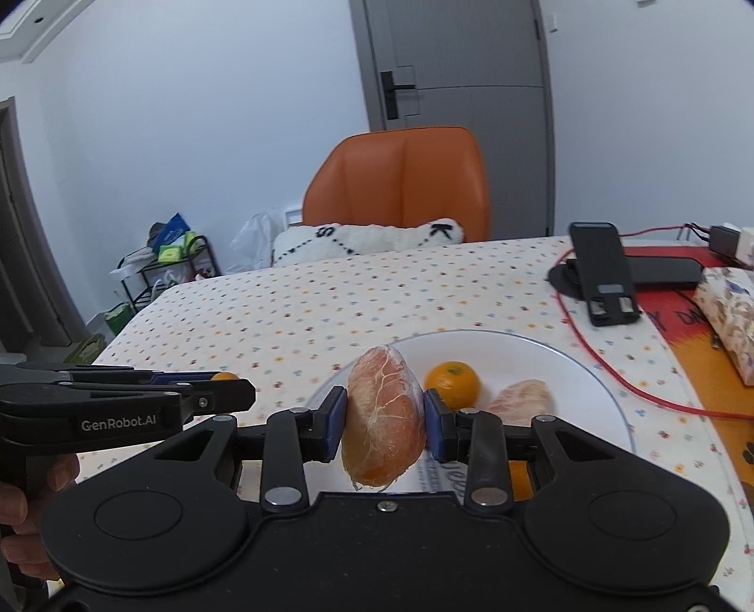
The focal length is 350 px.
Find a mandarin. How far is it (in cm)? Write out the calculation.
Position in the image: (453, 384)
Endpoints: (434, 367), (477, 401)
Apparent size = √((477 - 434)² + (401 - 367)²) = 55 px
Actual size ≈ 3.8 cm
Depth = focal length × actual size / apparent size = 350 × 3.8 / 55 = 24.2 cm
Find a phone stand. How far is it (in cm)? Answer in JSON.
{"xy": [601, 278], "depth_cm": 31.4}
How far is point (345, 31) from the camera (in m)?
1.23
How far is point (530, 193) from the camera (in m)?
1.61
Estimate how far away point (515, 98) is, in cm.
135.8
